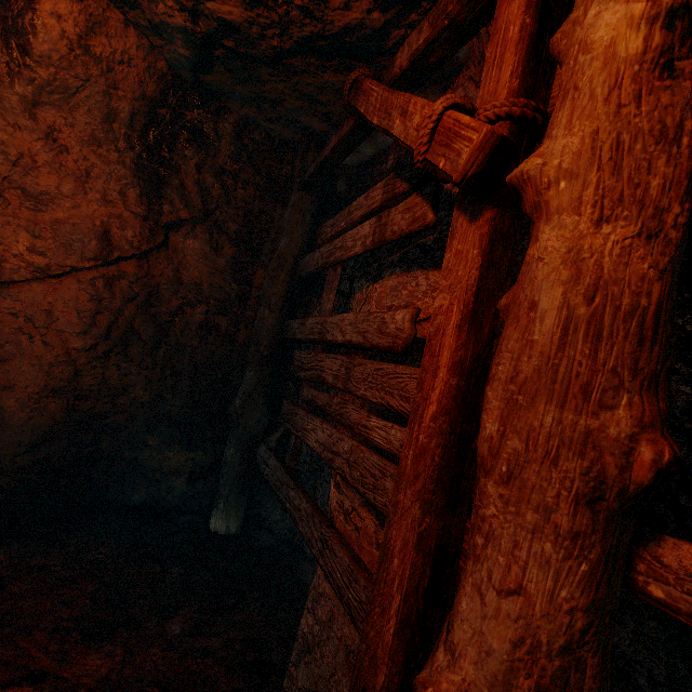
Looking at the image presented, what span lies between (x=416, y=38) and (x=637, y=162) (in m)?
1.87

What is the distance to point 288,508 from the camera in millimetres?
2643

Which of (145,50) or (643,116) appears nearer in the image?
(643,116)

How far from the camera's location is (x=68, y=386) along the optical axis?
3234 millimetres

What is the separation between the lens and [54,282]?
10.3 ft

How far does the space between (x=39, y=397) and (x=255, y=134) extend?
3.52 metres

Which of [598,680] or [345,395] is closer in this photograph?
[598,680]

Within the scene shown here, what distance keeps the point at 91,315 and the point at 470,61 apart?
156 inches

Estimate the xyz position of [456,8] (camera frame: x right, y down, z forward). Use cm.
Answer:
(55, -169, 173)

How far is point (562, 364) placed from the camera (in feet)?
2.54

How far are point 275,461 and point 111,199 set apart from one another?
117 inches

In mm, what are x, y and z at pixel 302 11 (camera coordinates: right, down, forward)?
(-324, -2473, 2557)

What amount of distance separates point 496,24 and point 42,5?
3444mm

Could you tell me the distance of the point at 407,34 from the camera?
2.58 metres

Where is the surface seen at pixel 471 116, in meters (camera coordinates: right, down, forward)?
(0.47, -0.86, 1.29)

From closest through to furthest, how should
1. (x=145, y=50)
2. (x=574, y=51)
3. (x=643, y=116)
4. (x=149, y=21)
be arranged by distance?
(x=643, y=116) → (x=574, y=51) → (x=149, y=21) → (x=145, y=50)

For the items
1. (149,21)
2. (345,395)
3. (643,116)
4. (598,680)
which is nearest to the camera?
(598,680)

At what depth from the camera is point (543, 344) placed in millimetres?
796

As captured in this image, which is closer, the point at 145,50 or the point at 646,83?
the point at 646,83

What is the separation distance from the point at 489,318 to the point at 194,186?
384 centimetres

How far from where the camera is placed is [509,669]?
2.39ft

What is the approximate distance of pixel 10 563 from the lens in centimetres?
253

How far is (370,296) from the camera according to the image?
279 centimetres
